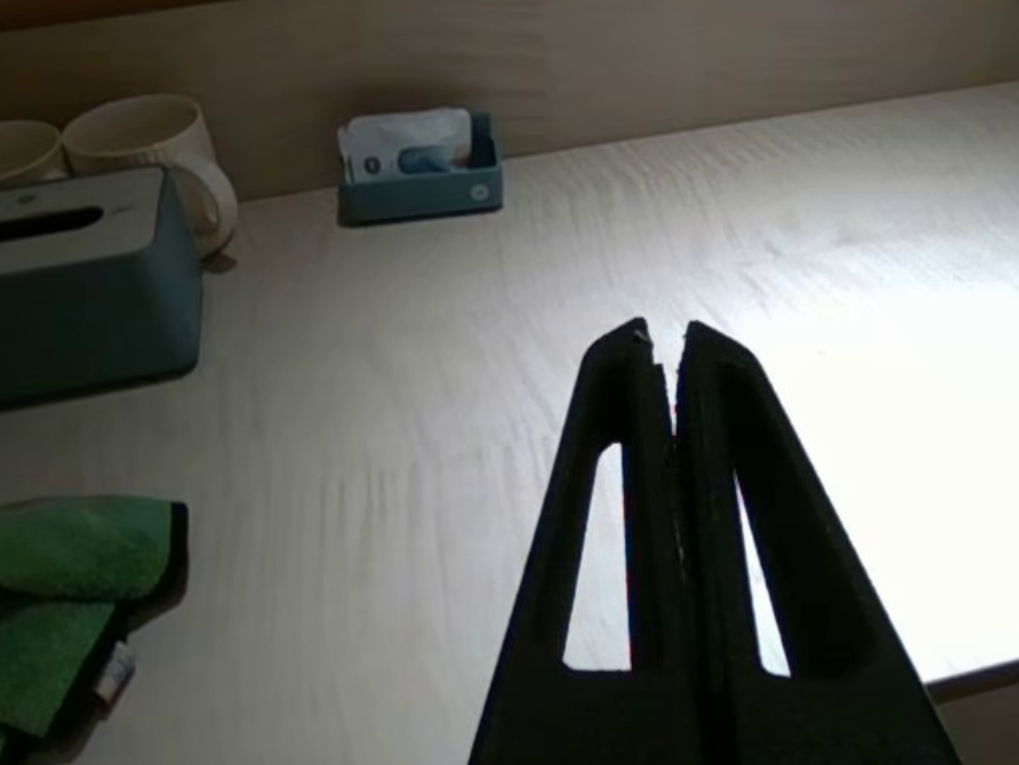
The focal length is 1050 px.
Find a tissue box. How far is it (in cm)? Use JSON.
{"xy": [29, 293], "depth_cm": 56.4}
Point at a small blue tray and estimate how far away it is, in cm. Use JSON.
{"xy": [450, 193], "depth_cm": 74.5}
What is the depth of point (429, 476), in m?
0.551
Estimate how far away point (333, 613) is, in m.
0.485
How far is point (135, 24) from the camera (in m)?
0.692
